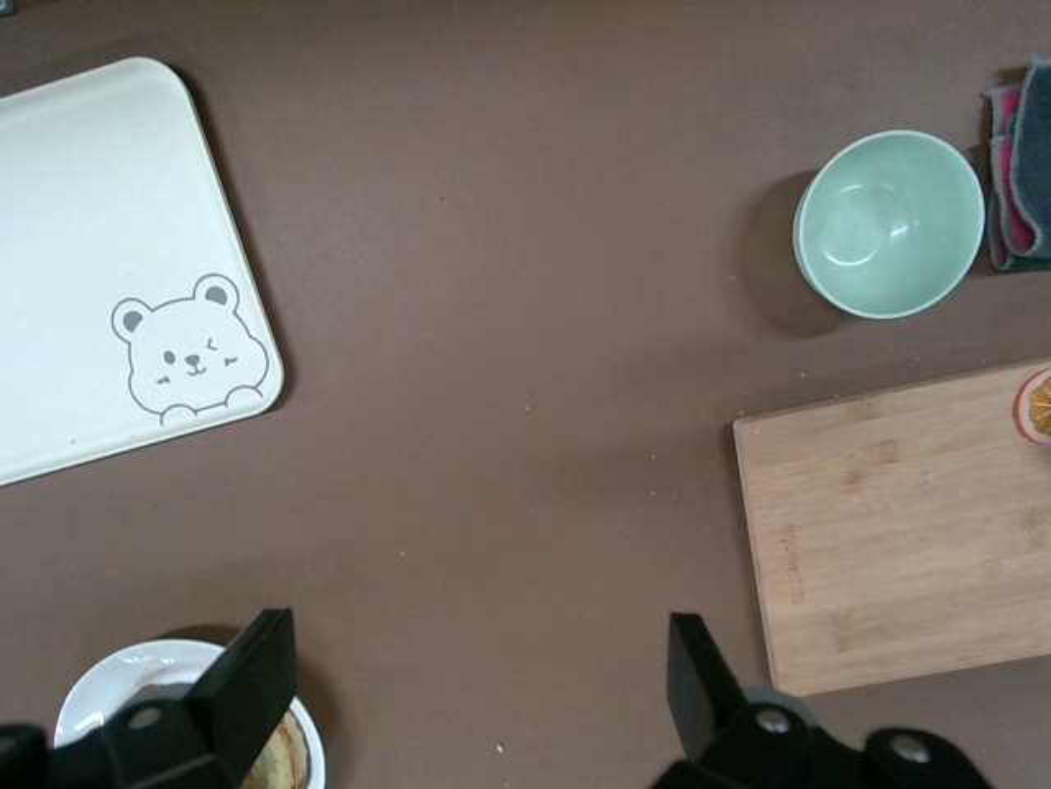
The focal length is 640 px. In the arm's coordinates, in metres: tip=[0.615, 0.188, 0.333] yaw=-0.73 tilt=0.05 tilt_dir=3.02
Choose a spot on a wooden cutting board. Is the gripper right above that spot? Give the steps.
Wooden cutting board: pixel (899, 502)
Going straight down, the gripper lands at: (530, 410)
Offset right in the picture ≈ 0.284 m
Offset up in the picture ≈ -0.072 m
Picture right, in the arm's axes = (cos(yaw), sin(yaw)) = (cos(-0.73), sin(-0.73)) = (0.745, -0.667)
Picture up, in the arm's axes = (-sin(yaw), cos(yaw)) = (0.667, 0.745)
Move = offset right × picture right + offset up × picture up = 0.284 × (0.745, -0.667) + (-0.072) × (0.667, 0.745) = (0.164, -0.243) m
New position = tip + move = (0.615, 0.188) + (0.164, -0.243) = (0.779, -0.055) m
Distance to move = √(0.164² + (-0.243)²) = 0.293 m
Lined up (within 0.02 m)? 0.293 ≥ 0.02, so no
